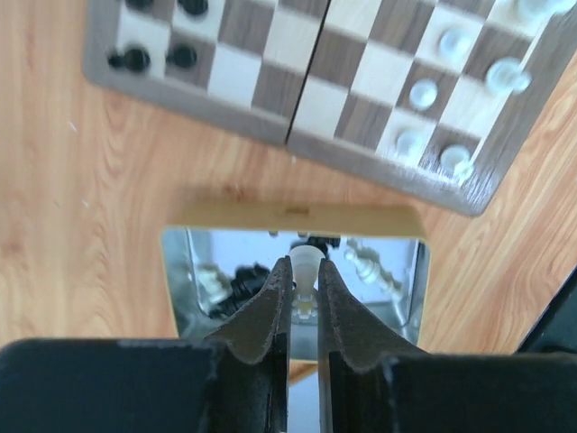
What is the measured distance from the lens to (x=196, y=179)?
31.3 cm

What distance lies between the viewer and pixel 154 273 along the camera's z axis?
356 millimetres

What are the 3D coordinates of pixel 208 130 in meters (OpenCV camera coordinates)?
(-0.059, -0.064, 0.295)

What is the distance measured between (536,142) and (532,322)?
0.517 ft

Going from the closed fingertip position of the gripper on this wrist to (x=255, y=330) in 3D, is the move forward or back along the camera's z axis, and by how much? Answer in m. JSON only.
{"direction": "back", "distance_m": 0.068}

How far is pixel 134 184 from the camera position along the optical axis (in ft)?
1.060

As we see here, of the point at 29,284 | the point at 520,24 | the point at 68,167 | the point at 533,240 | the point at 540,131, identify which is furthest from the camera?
the point at 29,284

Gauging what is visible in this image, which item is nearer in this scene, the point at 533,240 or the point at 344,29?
the point at 344,29

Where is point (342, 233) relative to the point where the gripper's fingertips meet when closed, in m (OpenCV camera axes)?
(0.029, -0.008, 0.109)

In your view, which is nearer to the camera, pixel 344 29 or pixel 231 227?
pixel 344 29

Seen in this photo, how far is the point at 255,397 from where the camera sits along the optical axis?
0.158ft

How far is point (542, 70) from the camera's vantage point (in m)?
0.222

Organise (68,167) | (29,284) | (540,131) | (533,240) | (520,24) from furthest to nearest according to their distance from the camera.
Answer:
(29,284) → (68,167) → (533,240) → (540,131) → (520,24)

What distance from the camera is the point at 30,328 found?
1.340ft

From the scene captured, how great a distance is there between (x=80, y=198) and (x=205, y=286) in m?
0.127

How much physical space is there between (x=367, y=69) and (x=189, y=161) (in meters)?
0.151

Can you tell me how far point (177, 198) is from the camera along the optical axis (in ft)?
1.056

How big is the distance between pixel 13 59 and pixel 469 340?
42.7 cm

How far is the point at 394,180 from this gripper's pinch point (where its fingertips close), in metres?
0.137

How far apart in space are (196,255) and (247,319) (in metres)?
0.262

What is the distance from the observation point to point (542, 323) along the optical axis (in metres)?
0.319

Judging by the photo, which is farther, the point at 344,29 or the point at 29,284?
the point at 29,284

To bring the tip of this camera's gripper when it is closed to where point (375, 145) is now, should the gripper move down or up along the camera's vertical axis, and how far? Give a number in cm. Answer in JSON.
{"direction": "up", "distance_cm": 6.6}

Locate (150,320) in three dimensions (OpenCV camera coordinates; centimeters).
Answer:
(-13.2, 10.0, 38.0)

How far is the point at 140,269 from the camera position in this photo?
35.7 cm

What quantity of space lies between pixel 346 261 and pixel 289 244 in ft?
0.159

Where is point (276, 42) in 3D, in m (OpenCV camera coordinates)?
(-0.007, -0.106, 0.239)
